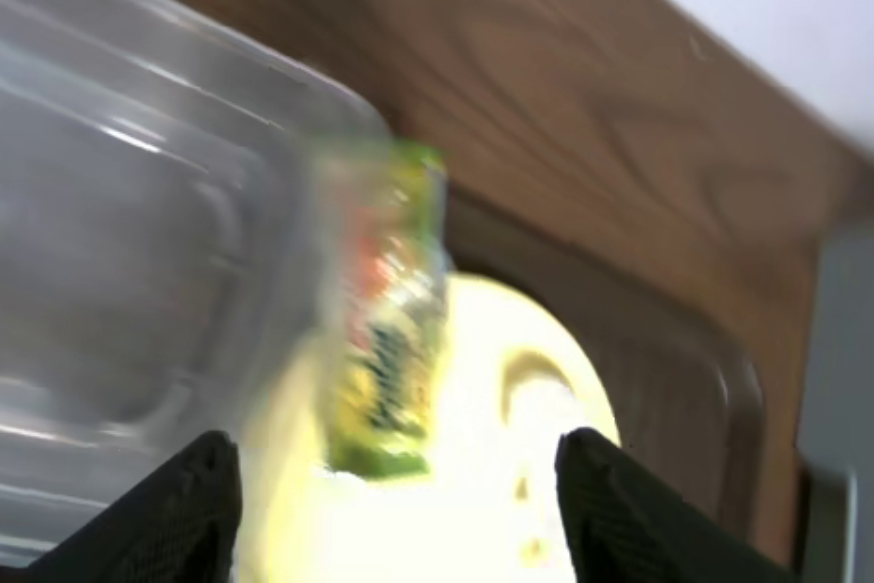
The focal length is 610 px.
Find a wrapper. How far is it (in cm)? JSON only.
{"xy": [388, 313], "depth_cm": 24.5}
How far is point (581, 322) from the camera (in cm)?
32.7
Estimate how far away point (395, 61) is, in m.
0.30
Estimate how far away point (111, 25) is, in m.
0.25
